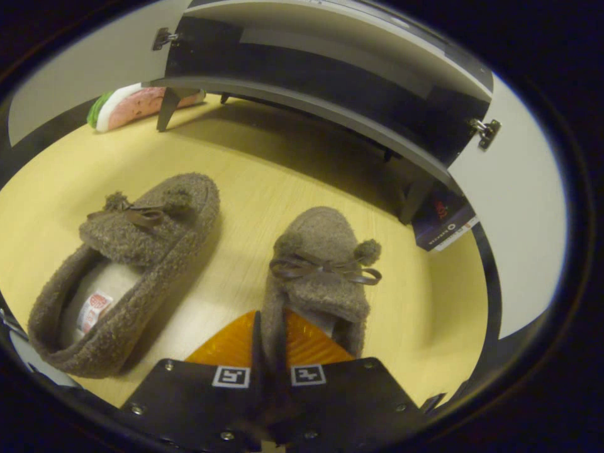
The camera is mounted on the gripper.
1. How far away from the viewer does the surface at [200, 330] sit in centimeters? Number only.
12
2. Less than 40 cm from the camera: is that where the surface at [330, 103] is?
Yes.
3. how far away is the surface at [185, 313] from the camera in this shot
Measure in centimeters. Number only.
13
4. Which is at a greater distance from the camera, the surface at [278, 139] or the surface at [405, 301]?
surface at [278, 139]
5. What's the camera's distance to the surface at [421, 286] in centimeters? Number only.
24
6. Depth to the surface at [224, 348], please. Measure in centimeters. Number only.
9
7. How long would a straight line from the surface at [185, 313] to the surface at [330, 103] be in centimeters? Number only.
31
